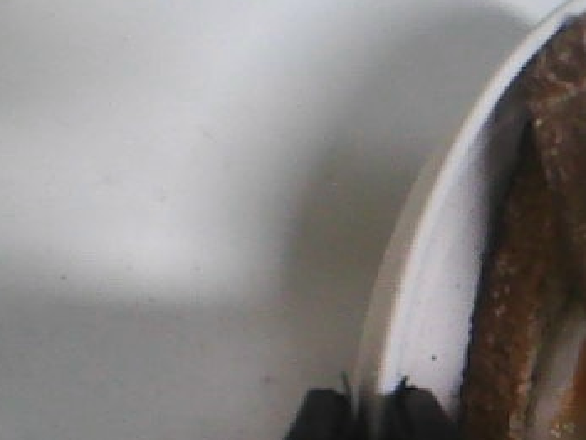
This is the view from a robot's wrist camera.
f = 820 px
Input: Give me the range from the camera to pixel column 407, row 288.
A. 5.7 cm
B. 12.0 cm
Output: B
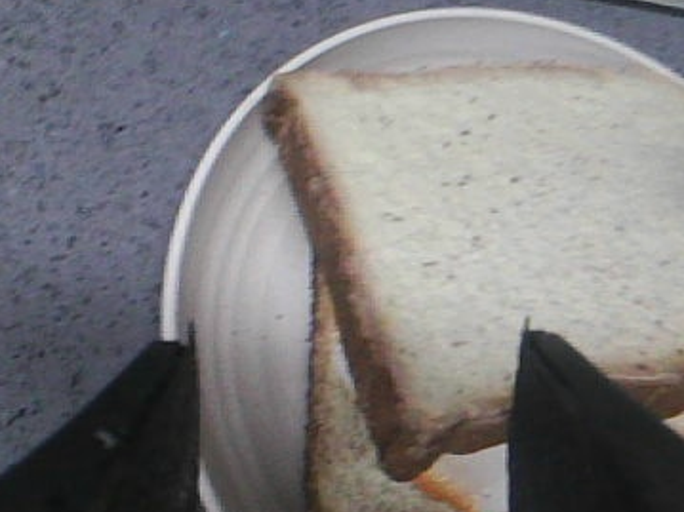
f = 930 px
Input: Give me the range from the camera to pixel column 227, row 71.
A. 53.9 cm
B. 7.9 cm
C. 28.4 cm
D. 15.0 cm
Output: C
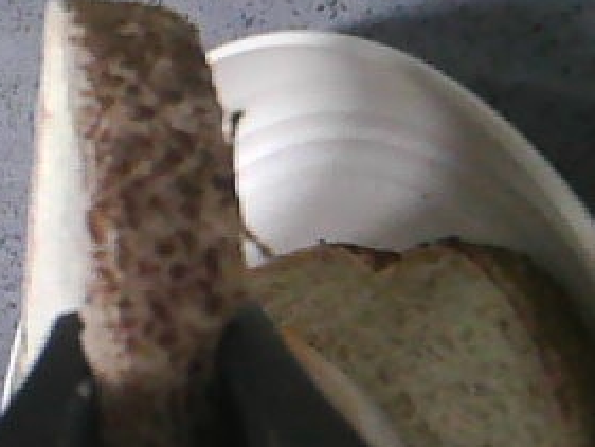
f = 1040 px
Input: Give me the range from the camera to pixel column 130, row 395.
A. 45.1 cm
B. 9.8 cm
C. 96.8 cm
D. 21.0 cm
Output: B
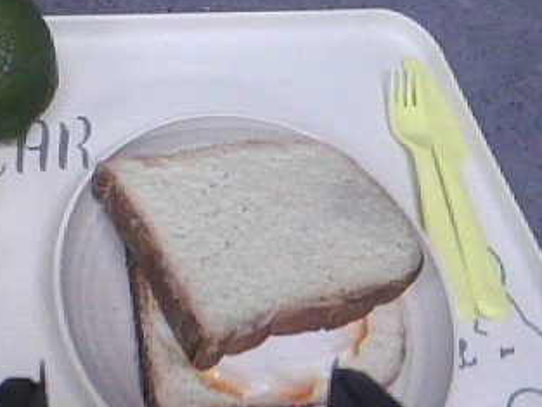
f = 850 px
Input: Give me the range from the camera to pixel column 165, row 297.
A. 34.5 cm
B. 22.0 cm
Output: A
